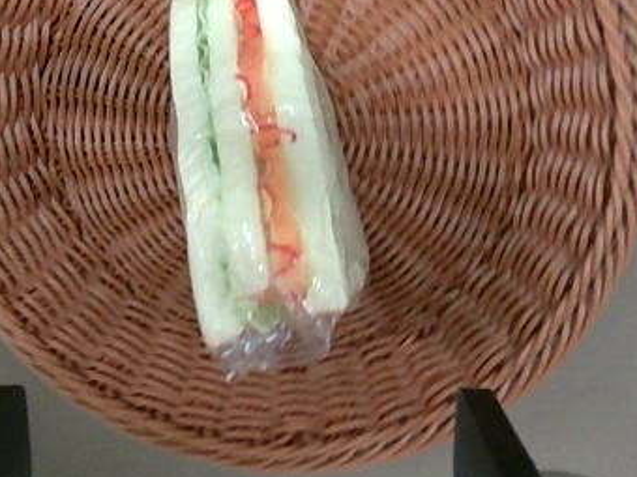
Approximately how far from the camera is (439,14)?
0.296 m

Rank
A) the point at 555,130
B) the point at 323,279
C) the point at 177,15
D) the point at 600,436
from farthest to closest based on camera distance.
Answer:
the point at 600,436
the point at 555,130
the point at 177,15
the point at 323,279

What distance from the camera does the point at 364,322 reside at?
350mm

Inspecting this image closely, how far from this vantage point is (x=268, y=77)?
0.249 m

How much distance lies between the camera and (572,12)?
0.266 m

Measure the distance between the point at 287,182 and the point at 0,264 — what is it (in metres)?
0.157

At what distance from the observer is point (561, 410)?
37.4cm

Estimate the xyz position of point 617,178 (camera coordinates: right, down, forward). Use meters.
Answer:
(0.111, -0.023, 0.271)

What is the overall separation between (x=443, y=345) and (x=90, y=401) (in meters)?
0.158

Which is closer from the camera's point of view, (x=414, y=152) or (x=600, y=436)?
(x=414, y=152)

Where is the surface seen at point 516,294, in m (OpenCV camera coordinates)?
(0.084, 0.023, 0.315)

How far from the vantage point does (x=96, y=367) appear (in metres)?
0.331

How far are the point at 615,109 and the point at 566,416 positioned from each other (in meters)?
0.175

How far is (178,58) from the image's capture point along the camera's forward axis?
0.882ft

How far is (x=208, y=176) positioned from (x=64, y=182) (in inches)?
5.20

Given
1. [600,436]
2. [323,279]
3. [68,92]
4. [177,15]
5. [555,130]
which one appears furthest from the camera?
[600,436]

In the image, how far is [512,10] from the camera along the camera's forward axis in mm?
296

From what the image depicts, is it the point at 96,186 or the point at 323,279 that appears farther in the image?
the point at 96,186

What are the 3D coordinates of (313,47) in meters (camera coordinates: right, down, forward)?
(-0.002, -0.081, 0.299)

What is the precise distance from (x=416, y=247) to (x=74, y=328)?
0.161 meters

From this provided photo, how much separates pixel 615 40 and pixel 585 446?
218 mm

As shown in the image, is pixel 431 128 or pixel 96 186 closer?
pixel 431 128

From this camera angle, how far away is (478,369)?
31.6cm
